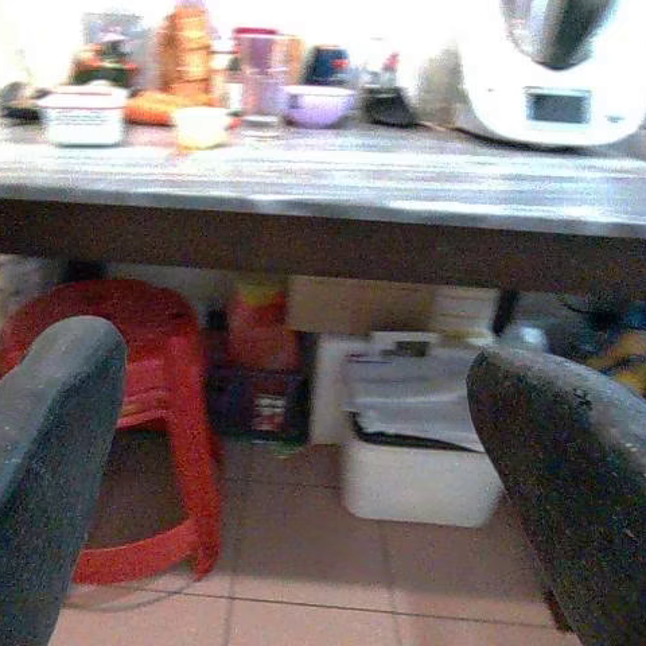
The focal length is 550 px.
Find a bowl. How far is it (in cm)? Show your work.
Pixel: (201, 127)
Edges: (175, 127), (228, 127)
Span in pixels = 228 - 175 = 53 px
Physical span: about 7.5 cm
Distance from the camera = focal length * physical span / span in pixels = 550 * 7.5 / 53 = 77.8 cm
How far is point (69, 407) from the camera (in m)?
0.074
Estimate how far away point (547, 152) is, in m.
0.874
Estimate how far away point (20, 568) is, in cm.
6.4
